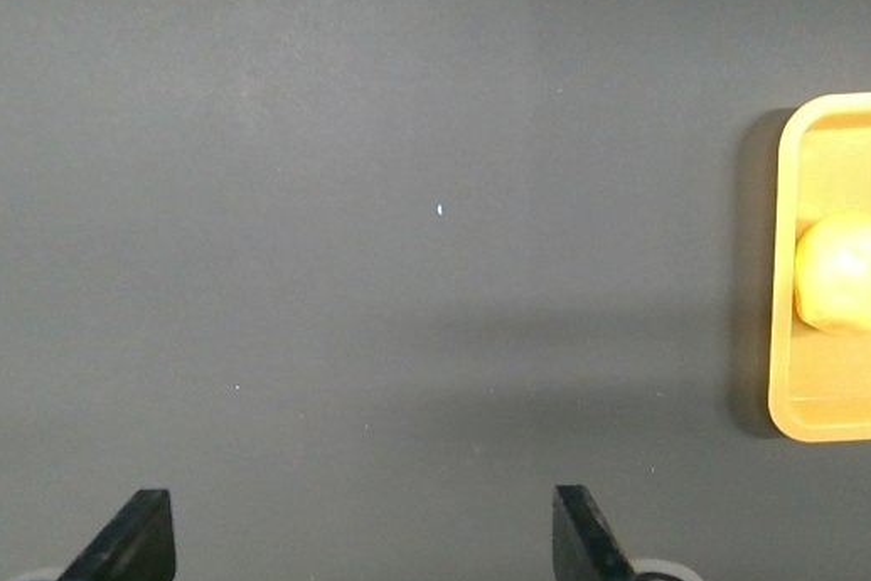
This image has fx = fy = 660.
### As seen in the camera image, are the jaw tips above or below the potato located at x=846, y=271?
below

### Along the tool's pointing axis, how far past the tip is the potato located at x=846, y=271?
29.7 cm

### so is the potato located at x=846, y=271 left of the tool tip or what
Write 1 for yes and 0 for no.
0

